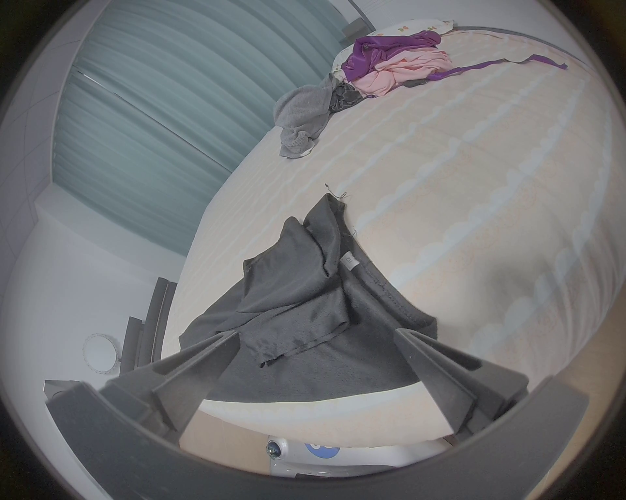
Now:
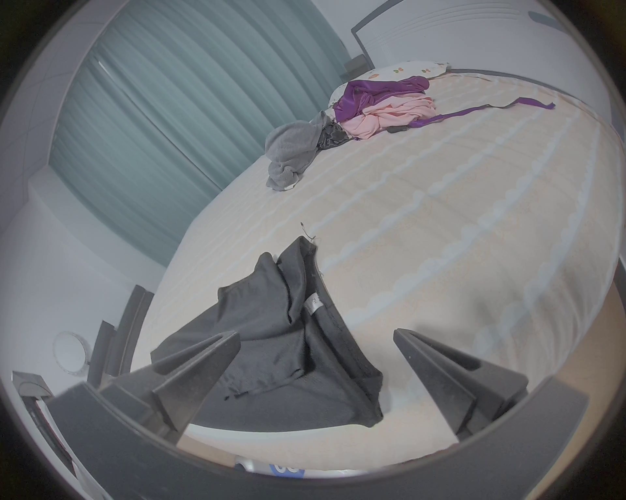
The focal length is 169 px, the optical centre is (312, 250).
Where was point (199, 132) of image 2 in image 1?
[201, 118]
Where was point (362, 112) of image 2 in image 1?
[375, 69]
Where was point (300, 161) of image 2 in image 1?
[313, 126]
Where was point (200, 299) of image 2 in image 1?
[224, 277]
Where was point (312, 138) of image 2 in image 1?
[323, 101]
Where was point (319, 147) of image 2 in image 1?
[331, 110]
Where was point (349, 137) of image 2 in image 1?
[363, 96]
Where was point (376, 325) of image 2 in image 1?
[430, 280]
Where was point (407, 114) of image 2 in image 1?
[424, 67]
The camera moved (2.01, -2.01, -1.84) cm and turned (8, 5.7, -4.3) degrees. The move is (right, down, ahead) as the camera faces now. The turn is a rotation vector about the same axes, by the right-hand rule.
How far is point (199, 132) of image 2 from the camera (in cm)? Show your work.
Same point in image 1: (201, 118)
Lens distortion: too large to triangulate
Depth ≈ 112.7 cm
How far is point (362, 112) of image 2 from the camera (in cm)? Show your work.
Same point in image 1: (375, 69)
Lens distortion: too large to triangulate
Depth ≈ 33.7 cm
